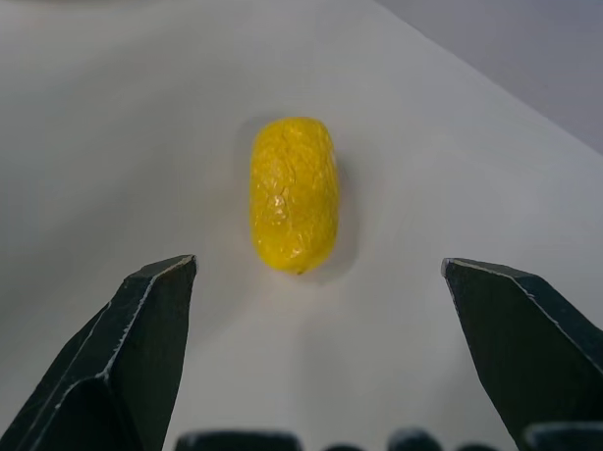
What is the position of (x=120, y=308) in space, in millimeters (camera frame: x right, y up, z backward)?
(-32, -15, -67)

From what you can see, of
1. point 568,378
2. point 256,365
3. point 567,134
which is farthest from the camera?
point 567,134

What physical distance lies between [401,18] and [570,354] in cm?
30.8

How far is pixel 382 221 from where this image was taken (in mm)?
223

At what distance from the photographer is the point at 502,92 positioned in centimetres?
29.0

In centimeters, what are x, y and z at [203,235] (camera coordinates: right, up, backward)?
(-5.0, -0.5, -20.0)

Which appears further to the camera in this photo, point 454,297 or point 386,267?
point 386,267

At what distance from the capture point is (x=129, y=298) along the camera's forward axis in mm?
69

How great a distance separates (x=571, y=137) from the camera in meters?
0.283

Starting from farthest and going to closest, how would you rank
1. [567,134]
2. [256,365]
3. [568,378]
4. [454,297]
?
[567,134]
[256,365]
[454,297]
[568,378]

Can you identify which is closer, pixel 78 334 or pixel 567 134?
pixel 78 334

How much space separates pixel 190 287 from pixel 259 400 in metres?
0.100

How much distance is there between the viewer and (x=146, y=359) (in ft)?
0.220

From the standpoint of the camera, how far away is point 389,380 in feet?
0.601

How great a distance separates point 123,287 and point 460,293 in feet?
0.251

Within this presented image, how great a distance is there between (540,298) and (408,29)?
288 millimetres

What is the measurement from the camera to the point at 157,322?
7.3 cm

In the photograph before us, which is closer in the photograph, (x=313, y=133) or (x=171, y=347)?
(x=171, y=347)

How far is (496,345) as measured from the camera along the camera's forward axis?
0.262ft

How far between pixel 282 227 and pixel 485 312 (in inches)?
4.21

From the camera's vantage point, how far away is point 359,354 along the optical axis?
189 millimetres

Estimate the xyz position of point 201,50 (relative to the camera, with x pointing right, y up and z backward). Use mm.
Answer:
(-65, 115, -252)
